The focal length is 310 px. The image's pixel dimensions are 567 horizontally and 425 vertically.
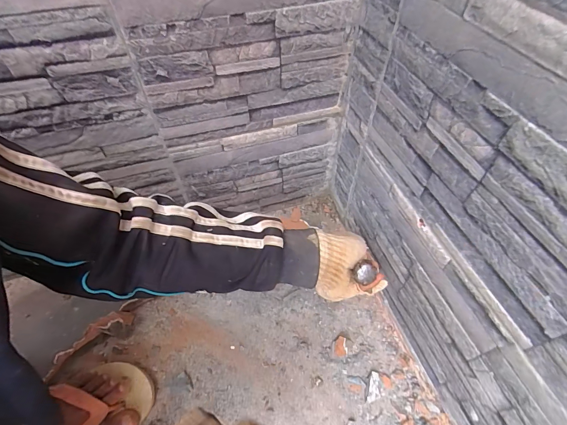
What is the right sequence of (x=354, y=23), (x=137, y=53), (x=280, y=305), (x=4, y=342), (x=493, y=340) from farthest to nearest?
1. (x=280, y=305)
2. (x=354, y=23)
3. (x=137, y=53)
4. (x=493, y=340)
5. (x=4, y=342)

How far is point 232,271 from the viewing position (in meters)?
0.330

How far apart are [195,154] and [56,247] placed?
0.734 ft

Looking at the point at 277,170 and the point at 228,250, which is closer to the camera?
the point at 228,250

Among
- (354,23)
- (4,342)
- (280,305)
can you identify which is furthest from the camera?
(280,305)

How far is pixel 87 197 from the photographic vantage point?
24.9 cm

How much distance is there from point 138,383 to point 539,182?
0.494 m

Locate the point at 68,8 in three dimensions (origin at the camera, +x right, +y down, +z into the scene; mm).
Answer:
(-184, -174, 265)

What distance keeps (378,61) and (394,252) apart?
23.4 centimetres

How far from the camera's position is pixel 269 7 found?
315 mm

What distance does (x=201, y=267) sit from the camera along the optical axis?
0.318 meters

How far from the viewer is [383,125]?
1.185 feet

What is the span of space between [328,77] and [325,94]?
0.023 m

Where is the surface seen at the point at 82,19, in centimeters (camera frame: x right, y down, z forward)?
(-17.8, -17.1, 27.5)

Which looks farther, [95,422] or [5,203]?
[95,422]

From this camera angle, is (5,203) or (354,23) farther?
(354,23)

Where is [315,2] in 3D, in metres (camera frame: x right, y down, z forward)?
(0.034, -0.220, 0.325)

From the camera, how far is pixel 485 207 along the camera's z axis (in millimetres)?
253

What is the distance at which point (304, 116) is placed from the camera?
438 millimetres

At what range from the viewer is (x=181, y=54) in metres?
0.325

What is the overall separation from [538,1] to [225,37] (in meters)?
0.261

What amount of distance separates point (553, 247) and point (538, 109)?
0.091 metres

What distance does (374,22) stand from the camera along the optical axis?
0.327 meters
